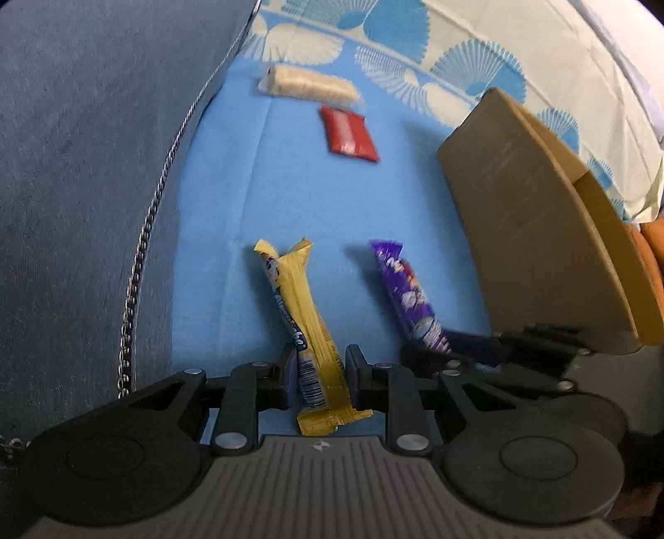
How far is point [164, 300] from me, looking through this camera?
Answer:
6 inches.
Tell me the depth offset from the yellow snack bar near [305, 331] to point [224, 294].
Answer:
1 inch.
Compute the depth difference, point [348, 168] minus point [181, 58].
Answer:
6 inches.
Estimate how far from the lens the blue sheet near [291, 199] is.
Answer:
9 inches.
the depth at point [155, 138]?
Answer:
5 inches.
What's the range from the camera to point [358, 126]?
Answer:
12 inches.
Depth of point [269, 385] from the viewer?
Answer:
4 inches.
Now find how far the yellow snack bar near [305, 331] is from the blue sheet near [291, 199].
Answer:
5 inches.
